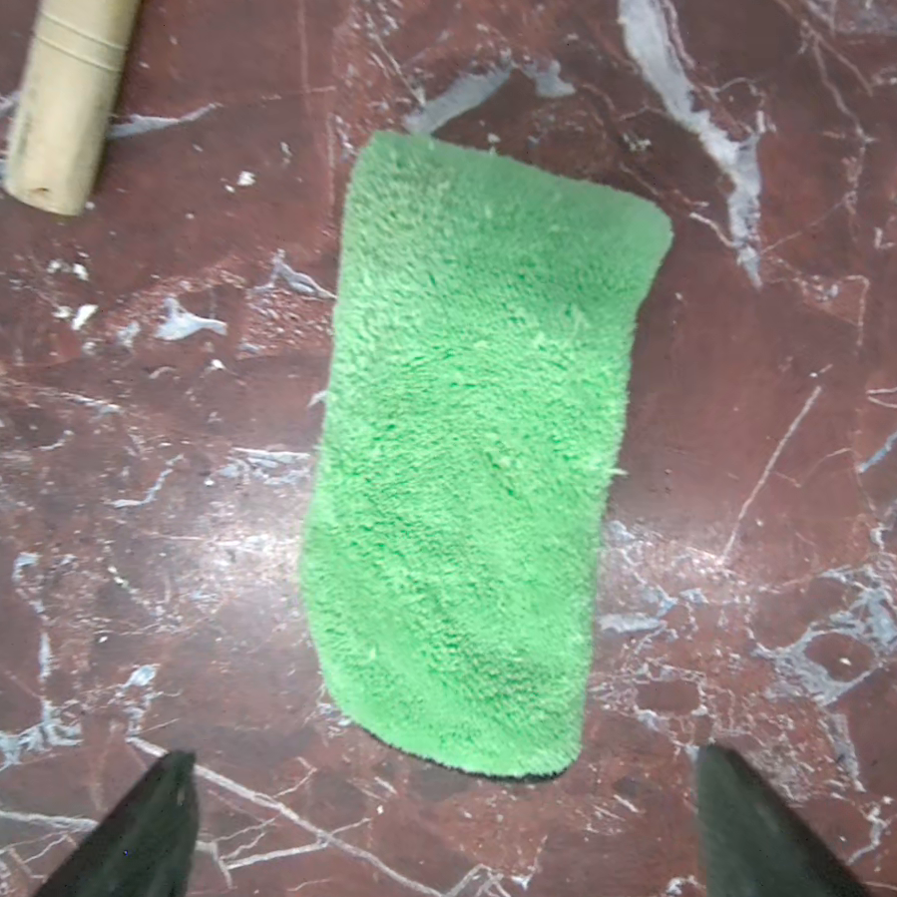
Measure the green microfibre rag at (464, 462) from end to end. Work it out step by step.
Real size ≈ 15.9 cm
Edges: (412, 752), (518, 163)
Size in pixels = √((518 − 412)² + (752 − 163)²) = 598 px
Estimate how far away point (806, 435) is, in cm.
20.7
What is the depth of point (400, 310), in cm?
16.6
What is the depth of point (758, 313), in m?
0.20
